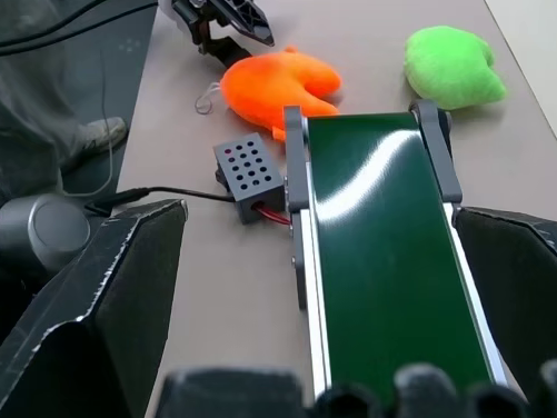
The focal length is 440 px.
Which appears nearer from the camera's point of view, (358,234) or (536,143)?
(358,234)

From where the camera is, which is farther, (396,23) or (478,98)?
(396,23)

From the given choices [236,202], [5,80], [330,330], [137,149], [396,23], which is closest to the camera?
[330,330]

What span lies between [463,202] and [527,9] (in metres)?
0.297

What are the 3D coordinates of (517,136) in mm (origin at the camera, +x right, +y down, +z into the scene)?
(213, -65, 381)

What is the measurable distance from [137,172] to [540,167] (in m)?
0.343

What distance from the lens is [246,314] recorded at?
30.9 centimetres

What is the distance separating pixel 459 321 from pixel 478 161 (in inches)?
7.06

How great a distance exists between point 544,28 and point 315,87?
28.2 cm

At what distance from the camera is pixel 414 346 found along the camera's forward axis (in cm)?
23.0

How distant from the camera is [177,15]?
0.412m

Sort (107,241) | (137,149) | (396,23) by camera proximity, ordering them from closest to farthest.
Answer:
(107,241), (137,149), (396,23)

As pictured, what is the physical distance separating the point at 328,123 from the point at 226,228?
11.2 cm

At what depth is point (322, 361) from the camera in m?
0.226

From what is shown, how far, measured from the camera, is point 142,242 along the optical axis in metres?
0.074

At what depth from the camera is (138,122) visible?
0.412 metres

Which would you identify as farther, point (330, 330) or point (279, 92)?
point (279, 92)

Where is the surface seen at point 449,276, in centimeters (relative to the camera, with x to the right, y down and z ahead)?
(9.9, 3.9, 25.2)

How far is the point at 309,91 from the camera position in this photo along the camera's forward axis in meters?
0.393

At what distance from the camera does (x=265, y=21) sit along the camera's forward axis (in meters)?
0.382

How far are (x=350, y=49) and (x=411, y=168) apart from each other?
211 mm

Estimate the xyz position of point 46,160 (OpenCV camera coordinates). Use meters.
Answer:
(-0.552, -0.116, 1.050)

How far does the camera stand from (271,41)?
38.9 cm
